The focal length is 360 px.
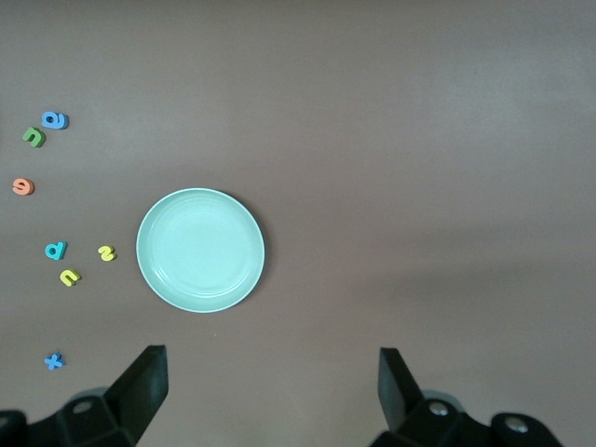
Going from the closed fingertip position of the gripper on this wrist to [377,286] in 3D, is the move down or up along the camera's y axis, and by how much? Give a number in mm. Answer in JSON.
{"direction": "down", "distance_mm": 42}

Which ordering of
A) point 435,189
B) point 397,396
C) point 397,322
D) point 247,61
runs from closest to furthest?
point 397,396, point 247,61, point 435,189, point 397,322

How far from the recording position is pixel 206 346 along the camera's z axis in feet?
2.012

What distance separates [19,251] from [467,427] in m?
0.699

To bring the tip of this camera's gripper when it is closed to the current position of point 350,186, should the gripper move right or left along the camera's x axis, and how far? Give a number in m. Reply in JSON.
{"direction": "right", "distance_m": 0.090}

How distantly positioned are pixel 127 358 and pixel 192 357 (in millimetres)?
113

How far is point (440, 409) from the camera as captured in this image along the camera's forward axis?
0.337 feet

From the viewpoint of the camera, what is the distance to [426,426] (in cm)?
9.8

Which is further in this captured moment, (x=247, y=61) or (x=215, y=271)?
(x=215, y=271)

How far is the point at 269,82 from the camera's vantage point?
539mm

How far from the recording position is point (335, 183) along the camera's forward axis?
566 millimetres

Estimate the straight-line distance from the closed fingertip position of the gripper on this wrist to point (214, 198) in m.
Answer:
0.422

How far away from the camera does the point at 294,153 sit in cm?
55.7

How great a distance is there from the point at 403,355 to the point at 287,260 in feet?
0.856

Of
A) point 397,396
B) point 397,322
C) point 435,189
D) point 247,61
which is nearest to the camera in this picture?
point 397,396

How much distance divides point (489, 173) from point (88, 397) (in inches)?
23.50

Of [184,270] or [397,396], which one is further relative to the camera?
[184,270]

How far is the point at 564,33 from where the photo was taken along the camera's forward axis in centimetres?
52.9

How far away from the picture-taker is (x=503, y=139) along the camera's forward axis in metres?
0.555

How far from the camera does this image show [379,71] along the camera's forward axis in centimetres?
53.7

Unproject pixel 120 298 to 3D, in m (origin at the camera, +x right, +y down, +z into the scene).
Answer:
(-0.300, 0.123, 0.597)

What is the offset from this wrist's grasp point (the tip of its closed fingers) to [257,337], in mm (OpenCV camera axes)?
(-62, 131, 446)

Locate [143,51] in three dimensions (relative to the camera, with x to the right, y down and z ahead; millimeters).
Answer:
(-232, -258, 531)

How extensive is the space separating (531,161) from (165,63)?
582 millimetres

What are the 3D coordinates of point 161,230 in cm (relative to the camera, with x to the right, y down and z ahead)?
(-22.0, 0.9, 57.0)

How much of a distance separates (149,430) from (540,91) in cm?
86.3

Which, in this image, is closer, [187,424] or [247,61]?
[247,61]
